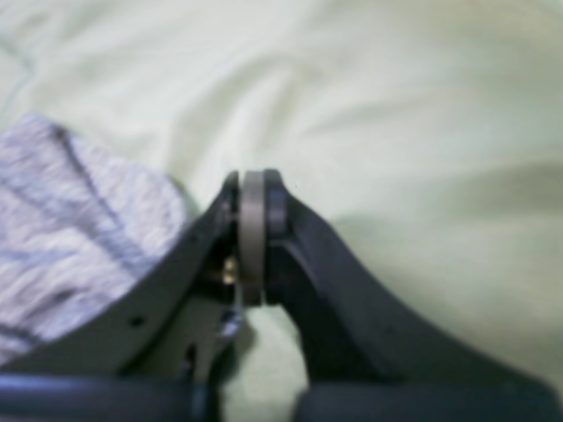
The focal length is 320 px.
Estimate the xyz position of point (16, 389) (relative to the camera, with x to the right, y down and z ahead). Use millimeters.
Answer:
(-32, 22, 37)

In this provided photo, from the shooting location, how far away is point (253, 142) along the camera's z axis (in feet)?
0.594

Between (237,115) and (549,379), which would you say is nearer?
(549,379)

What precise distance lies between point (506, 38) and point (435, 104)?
2.03 inches

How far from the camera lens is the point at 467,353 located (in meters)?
0.054

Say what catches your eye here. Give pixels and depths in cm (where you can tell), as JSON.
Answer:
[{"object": "T-shirt", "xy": [1, 235]}, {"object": "cloth", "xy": [411, 146], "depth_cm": 16.3}]

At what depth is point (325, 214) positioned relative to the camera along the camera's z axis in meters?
0.162

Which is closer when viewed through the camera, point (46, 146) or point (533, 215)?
point (533, 215)

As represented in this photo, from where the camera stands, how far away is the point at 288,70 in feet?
0.624

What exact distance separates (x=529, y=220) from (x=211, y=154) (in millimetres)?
157

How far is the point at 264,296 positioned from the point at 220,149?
0.108 meters

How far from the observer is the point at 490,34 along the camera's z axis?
17.3cm

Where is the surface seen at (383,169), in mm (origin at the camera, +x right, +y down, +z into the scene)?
(50, -20, 163)

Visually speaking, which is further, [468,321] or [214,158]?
[214,158]

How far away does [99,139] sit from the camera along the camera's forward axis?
0.203 meters

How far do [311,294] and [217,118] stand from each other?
0.145 metres

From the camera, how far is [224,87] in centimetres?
19.6

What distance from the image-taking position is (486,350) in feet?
0.441
